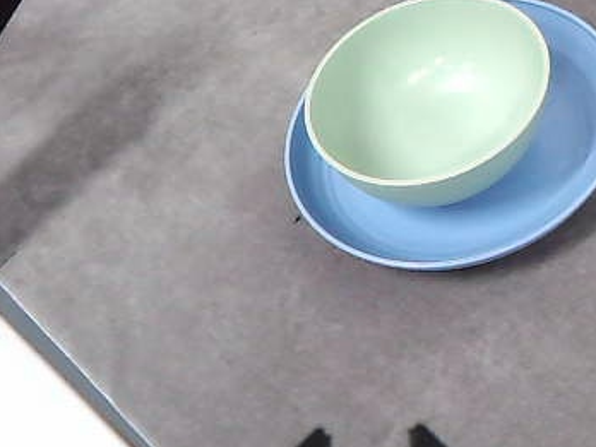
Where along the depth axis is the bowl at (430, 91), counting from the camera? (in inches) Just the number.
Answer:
18.6
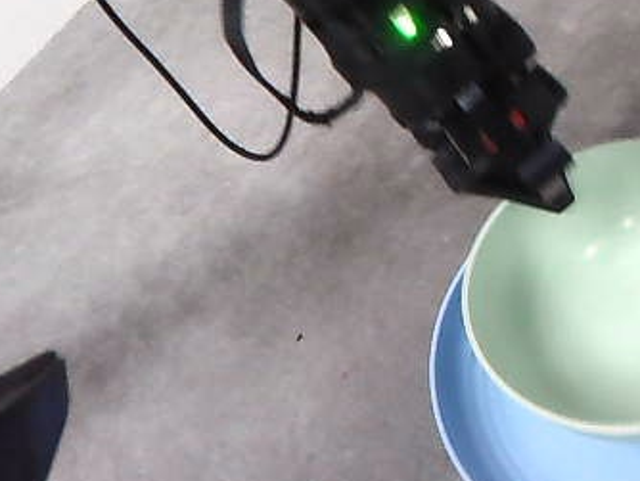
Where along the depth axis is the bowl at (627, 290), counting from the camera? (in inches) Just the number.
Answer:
15.5
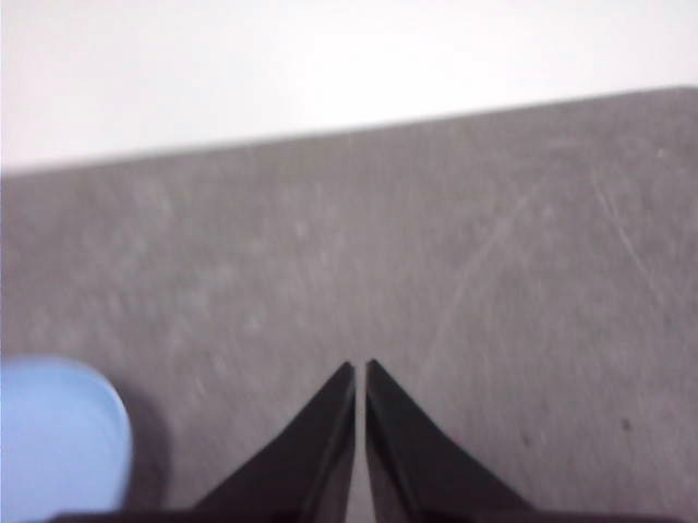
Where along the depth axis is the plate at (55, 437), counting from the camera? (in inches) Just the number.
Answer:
11.2
